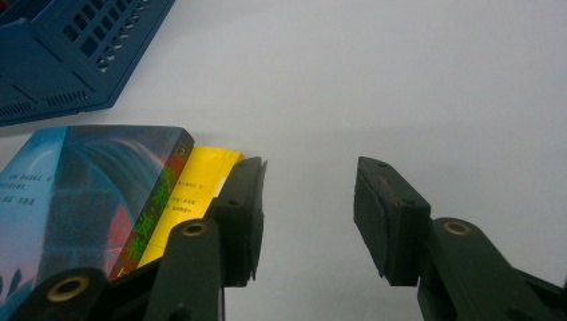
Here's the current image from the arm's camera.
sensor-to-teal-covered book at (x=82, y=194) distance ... 182 millimetres
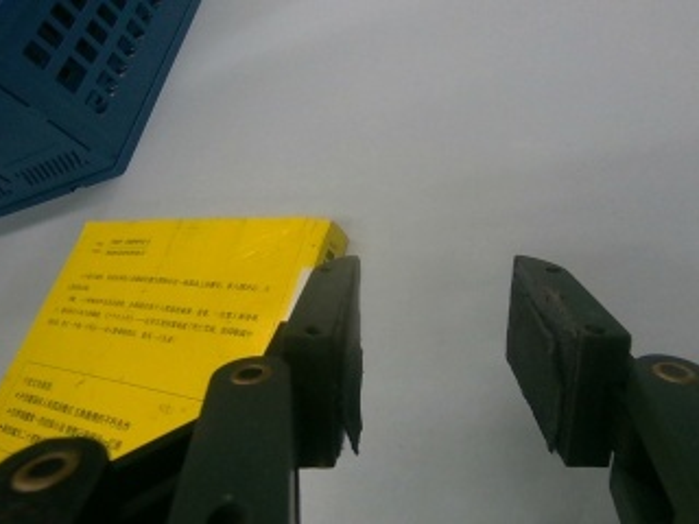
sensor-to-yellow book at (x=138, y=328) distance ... 188 millimetres
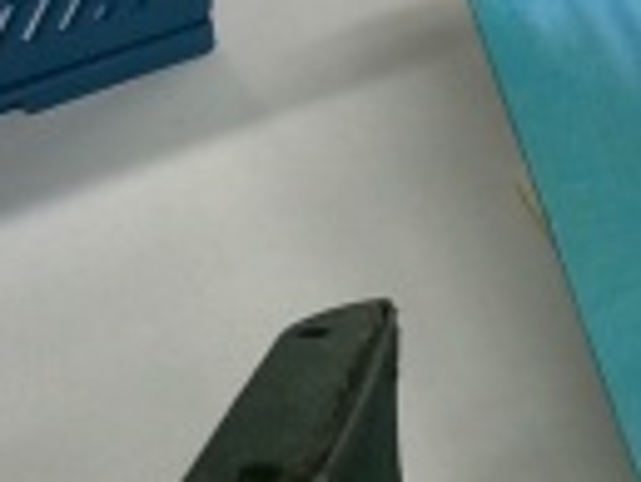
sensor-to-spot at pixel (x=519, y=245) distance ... 192 millimetres
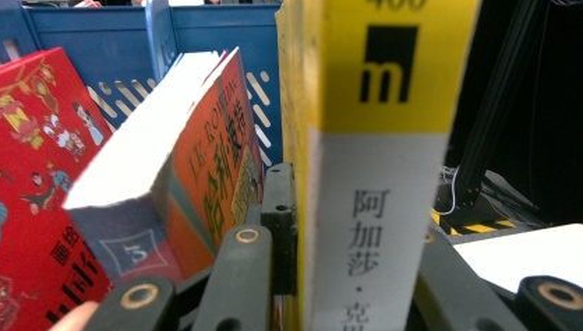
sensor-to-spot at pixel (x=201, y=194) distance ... 93 millimetres
